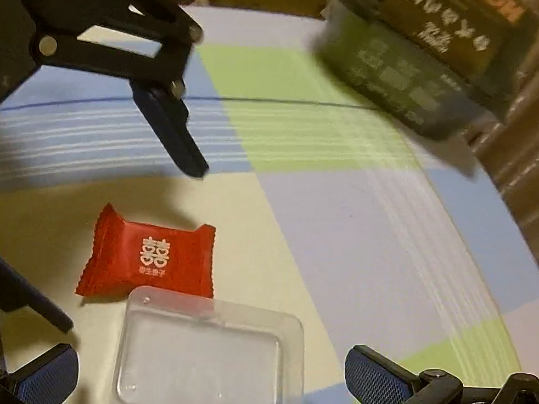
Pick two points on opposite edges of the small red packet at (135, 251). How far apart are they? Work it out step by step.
Real size ≈ 5.7 cm
Opposite edges: (92, 250), (211, 254)
Size in pixels = √((211 - 92)² + (254 - 250)²) = 119 px
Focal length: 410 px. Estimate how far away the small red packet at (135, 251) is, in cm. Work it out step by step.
Distance = focal length × real size / size in pixels = 410 × 5.7 / 119 = 19.6 cm
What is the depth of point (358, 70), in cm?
32.0
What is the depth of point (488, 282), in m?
0.26
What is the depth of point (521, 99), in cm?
82.1
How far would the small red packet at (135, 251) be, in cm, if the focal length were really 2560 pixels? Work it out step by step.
Distance = focal length × real size / size in pixels = 2560 × 5.7 / 119 = 122.6 cm
